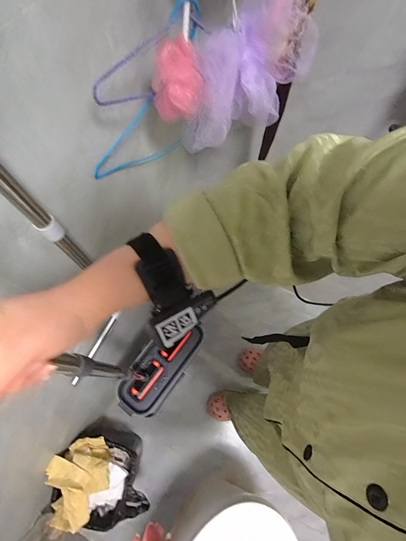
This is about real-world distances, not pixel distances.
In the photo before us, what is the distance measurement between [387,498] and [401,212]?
0.700 feet

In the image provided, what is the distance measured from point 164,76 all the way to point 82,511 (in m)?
1.139

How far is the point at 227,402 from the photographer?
1.117 m

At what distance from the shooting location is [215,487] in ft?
3.532

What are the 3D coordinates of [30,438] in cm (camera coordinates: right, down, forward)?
(-51.0, 49.6, 76.5)

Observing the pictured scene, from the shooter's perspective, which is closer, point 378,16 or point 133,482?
point 378,16

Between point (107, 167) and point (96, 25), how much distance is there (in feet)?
0.608

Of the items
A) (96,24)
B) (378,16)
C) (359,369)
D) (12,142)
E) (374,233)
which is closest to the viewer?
(374,233)

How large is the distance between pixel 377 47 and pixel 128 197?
53.9 centimetres

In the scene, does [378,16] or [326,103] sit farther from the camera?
[326,103]

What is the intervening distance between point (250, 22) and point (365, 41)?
0.250 metres

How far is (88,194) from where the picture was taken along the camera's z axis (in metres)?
0.437

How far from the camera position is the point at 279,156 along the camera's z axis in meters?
0.631

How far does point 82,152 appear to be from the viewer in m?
0.376

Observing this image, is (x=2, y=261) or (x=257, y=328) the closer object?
(x=2, y=261)

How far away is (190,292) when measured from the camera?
24.7 cm

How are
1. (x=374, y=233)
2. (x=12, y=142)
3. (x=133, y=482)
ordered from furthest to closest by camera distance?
(x=133, y=482), (x=12, y=142), (x=374, y=233)

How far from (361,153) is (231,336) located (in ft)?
4.041

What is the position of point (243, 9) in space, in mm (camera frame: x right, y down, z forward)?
(51, -325, 322)

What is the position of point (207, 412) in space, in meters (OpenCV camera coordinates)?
(0.021, 0.637, 1.155)

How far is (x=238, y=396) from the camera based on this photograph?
113.6cm

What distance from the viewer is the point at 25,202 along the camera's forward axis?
295mm

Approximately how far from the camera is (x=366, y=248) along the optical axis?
0.665ft
